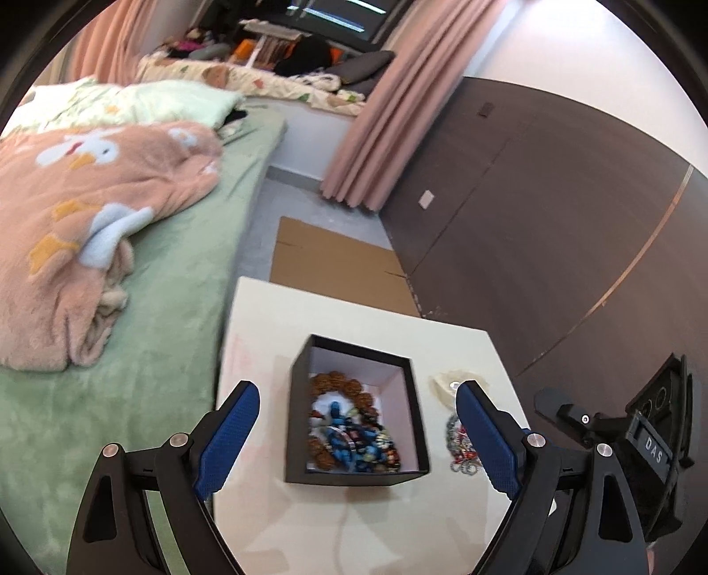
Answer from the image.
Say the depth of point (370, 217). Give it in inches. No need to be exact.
70 in.

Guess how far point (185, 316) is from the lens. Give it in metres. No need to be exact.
0.24 m.

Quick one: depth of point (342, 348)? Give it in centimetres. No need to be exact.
24 cm.

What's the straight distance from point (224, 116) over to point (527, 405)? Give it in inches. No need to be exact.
48 in.

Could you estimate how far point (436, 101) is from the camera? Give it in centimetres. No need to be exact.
117 cm.

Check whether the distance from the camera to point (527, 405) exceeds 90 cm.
Nope.

